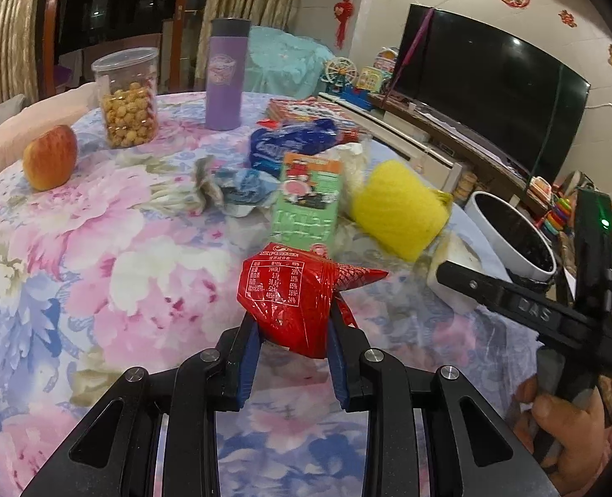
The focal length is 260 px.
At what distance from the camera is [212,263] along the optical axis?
188 mm

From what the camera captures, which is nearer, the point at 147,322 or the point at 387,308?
the point at 147,322

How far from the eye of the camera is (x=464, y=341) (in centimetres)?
18.1

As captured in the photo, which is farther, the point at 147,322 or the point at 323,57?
the point at 323,57

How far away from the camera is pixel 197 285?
6.79 inches

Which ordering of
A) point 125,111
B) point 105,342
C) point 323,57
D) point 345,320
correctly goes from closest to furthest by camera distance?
point 345,320 < point 105,342 < point 125,111 < point 323,57

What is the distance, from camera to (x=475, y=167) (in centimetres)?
113.4

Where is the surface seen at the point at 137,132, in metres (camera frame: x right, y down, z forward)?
(-0.250, -0.174, 0.295)

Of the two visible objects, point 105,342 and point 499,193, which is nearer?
point 105,342

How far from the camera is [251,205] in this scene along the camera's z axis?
0.708ft

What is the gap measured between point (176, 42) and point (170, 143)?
8.140 ft

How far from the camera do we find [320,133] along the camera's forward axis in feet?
0.818

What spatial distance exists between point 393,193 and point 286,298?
148 mm

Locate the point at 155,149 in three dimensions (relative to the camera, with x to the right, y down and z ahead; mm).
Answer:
(-212, -141, 299)

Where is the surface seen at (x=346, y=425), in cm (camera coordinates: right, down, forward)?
(2.5, 10.5, 12.4)

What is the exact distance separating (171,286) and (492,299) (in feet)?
0.705

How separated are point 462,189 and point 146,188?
141.5 centimetres

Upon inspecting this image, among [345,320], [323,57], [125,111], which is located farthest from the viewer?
[323,57]

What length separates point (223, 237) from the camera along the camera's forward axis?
0.207 metres

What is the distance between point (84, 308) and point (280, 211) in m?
0.167

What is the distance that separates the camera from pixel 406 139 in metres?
1.299

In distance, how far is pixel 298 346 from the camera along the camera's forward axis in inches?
3.93

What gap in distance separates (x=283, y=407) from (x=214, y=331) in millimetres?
66
